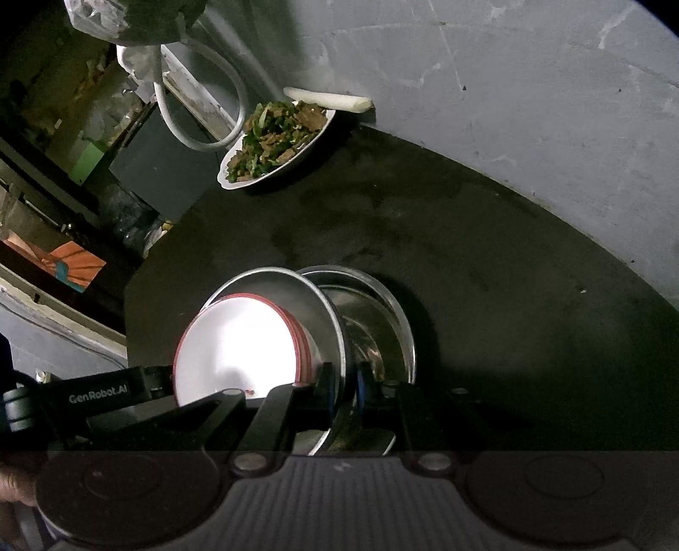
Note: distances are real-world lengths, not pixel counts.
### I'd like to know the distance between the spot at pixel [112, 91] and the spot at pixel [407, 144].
around 195.9 centimeters

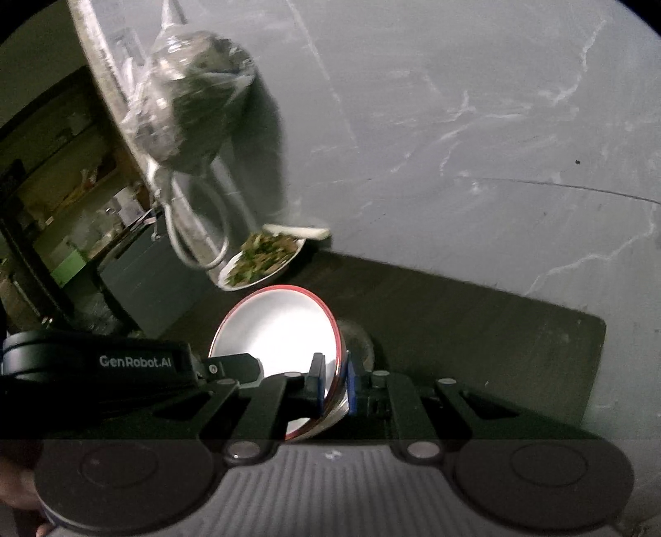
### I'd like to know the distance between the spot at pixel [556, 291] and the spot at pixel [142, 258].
around 128.4 centimeters

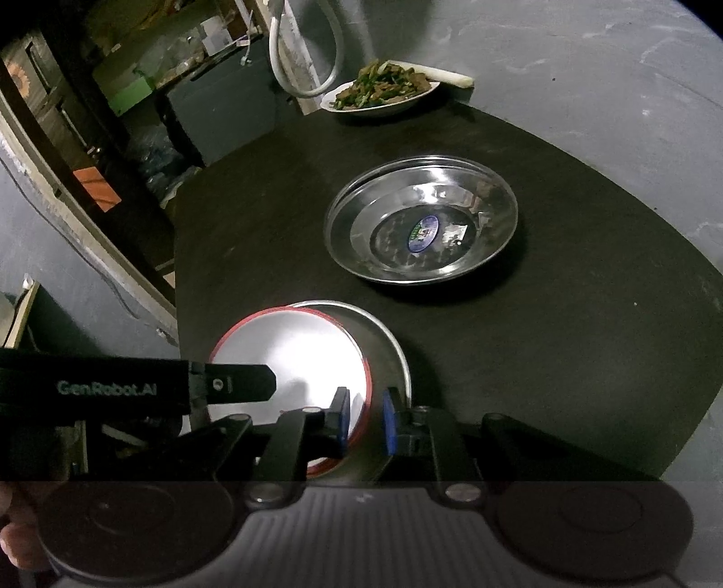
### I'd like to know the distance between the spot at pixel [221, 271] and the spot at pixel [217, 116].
around 95.9 centimeters

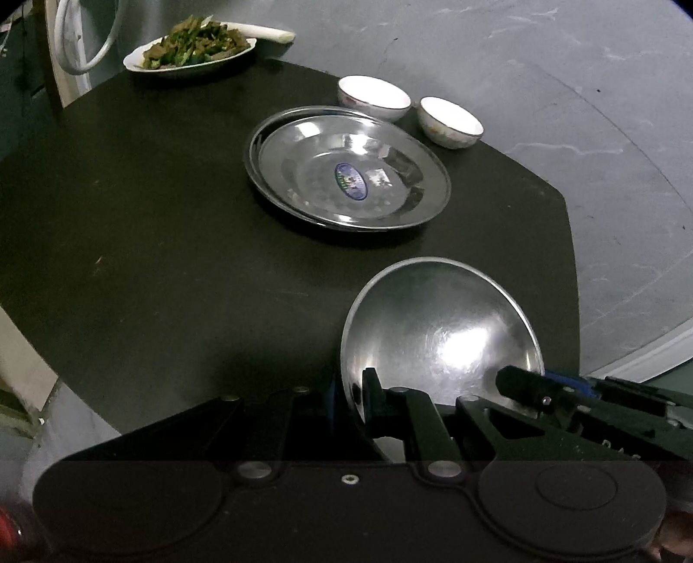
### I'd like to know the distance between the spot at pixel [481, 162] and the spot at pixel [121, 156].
around 41.3 centimeters

